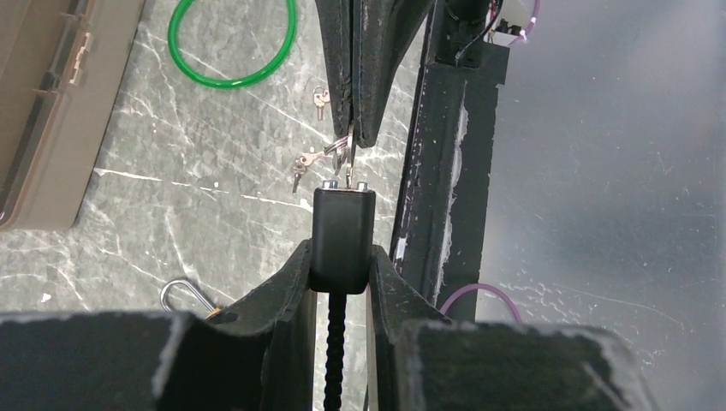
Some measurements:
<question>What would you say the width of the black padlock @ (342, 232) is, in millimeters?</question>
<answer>18 mm.</answer>
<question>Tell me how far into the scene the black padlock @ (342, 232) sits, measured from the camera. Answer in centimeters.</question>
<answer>10.8 cm.</answer>
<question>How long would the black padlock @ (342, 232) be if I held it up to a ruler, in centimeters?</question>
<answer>3.1 cm.</answer>
